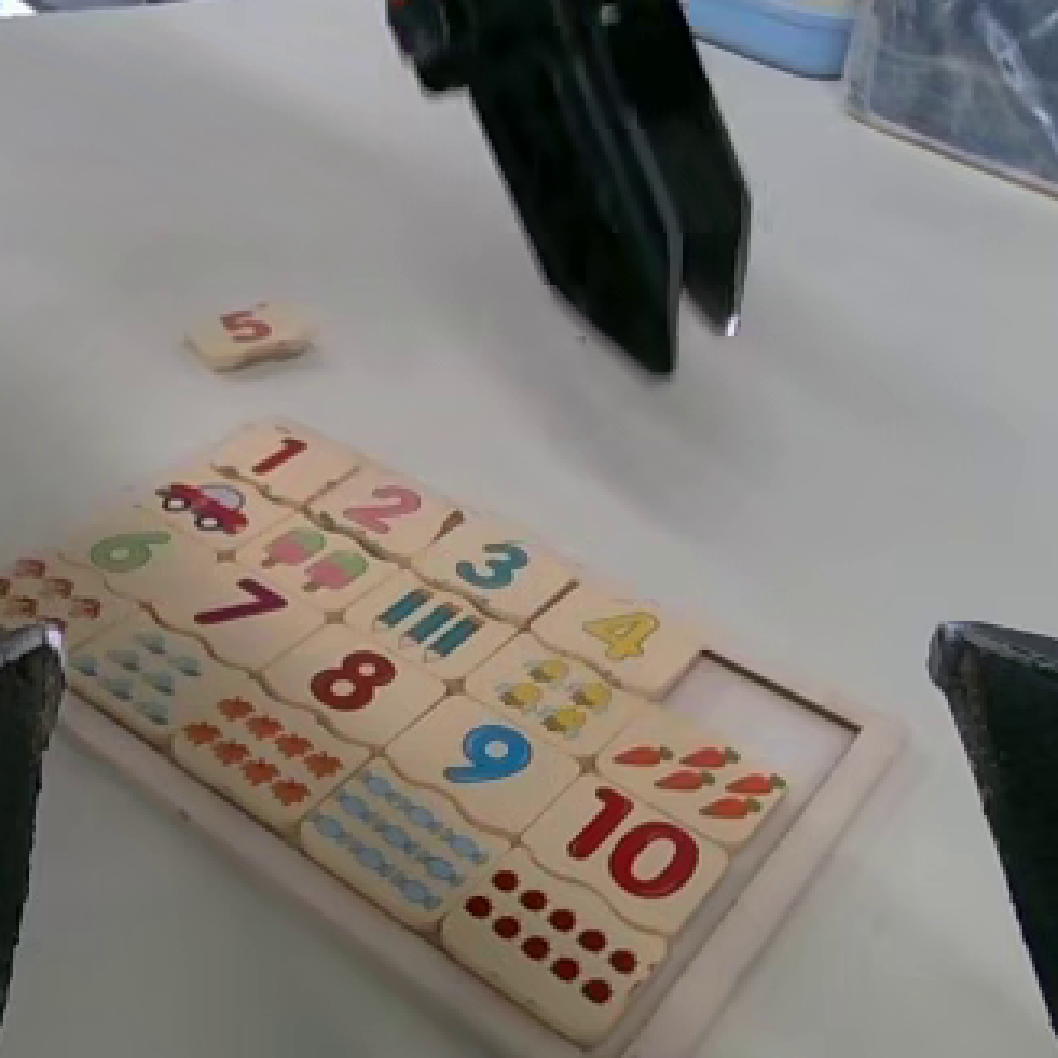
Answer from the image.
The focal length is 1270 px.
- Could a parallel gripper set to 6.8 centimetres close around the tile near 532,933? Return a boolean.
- True
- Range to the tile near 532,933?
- I'd estimate 240 millimetres.
